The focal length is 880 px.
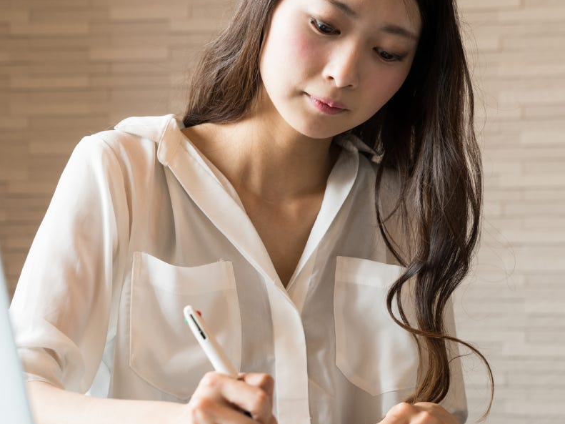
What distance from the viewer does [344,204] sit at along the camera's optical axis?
1333 millimetres

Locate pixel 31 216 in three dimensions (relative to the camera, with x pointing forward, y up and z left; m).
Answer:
(2.22, -0.01, 0.64)

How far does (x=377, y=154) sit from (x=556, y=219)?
88 centimetres

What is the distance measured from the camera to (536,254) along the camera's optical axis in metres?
2.11

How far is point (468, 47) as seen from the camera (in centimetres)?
212

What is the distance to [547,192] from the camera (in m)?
2.11

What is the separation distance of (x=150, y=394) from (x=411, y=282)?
43cm

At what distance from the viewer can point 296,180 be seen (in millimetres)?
1322

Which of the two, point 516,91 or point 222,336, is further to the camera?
point 516,91

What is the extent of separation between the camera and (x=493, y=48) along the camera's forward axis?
7.00 ft

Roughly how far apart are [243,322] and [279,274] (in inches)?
4.0

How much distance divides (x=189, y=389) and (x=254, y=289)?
159 millimetres

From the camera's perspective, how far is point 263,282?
119 centimetres

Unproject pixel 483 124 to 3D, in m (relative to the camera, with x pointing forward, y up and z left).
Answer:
(2.11, 0.21, -0.48)

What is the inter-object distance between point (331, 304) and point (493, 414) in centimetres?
102

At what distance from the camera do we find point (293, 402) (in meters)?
1.16

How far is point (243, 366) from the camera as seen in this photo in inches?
46.2

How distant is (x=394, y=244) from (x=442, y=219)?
0.35 feet

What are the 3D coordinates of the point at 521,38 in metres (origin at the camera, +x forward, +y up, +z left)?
(2.12, 0.42, -0.58)

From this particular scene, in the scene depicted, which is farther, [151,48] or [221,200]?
[151,48]
